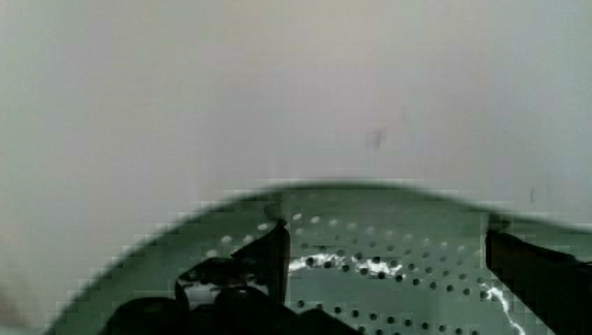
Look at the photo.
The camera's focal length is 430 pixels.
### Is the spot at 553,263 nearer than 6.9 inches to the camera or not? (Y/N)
Y.

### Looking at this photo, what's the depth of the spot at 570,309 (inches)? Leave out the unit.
4.7

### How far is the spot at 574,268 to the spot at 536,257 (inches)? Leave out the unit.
0.7

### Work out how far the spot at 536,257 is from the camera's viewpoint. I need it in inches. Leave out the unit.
5.5

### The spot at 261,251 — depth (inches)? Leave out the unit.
5.2

